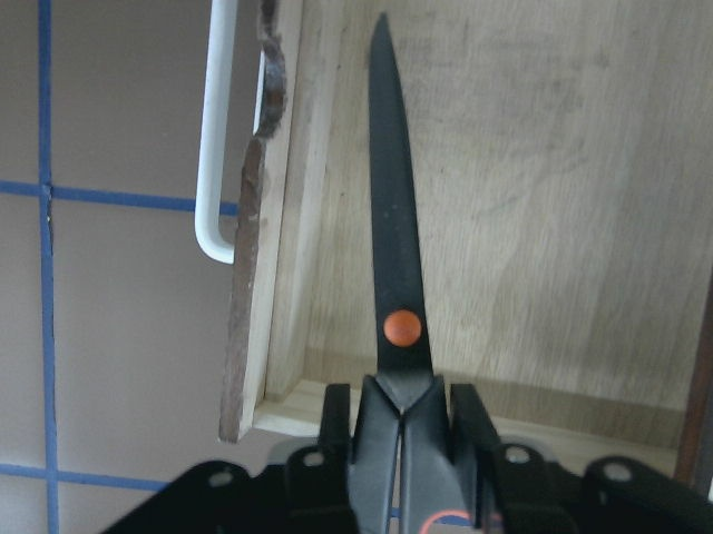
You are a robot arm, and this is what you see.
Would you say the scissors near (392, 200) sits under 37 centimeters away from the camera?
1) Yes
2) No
1
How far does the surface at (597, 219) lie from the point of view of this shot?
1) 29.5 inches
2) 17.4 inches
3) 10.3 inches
3
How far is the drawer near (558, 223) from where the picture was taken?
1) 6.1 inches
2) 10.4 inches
2
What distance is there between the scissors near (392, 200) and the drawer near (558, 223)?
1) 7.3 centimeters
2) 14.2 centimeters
2
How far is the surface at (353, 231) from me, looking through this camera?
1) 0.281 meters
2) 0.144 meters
1
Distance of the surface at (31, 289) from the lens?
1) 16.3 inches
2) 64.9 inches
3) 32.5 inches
1
